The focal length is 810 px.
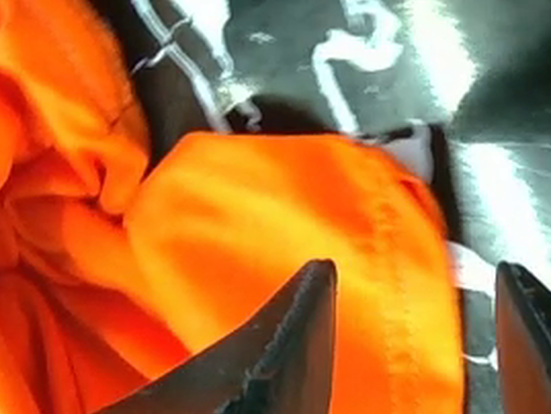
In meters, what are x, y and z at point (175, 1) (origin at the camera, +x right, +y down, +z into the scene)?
(-0.023, -0.048, 0.194)

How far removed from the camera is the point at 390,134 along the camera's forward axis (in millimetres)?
181

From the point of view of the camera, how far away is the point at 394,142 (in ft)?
0.594

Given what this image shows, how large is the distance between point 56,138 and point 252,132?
0.150ft

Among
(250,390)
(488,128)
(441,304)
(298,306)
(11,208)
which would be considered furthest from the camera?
(11,208)

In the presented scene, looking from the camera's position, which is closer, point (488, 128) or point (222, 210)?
point (488, 128)

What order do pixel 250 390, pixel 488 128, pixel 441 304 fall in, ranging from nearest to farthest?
pixel 250 390
pixel 488 128
pixel 441 304

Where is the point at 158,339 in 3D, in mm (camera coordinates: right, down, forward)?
(-31, 36, 232)

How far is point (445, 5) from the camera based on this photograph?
0.529 ft

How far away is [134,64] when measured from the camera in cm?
20.8

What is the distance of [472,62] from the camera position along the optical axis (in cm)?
16.4

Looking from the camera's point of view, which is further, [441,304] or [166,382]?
[441,304]

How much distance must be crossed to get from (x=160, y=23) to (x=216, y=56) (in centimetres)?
1.6

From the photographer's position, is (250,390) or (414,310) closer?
(250,390)

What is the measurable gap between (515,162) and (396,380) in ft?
0.207

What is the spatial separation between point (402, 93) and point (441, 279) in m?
0.045

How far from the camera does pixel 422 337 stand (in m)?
0.193

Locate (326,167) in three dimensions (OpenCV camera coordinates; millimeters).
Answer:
(12, -9, 185)

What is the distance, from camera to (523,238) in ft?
0.575

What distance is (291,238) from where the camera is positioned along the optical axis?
18.9 centimetres

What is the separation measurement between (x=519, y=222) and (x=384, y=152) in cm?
3.5

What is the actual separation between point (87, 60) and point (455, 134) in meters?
0.087

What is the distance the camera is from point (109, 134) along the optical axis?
0.203 meters
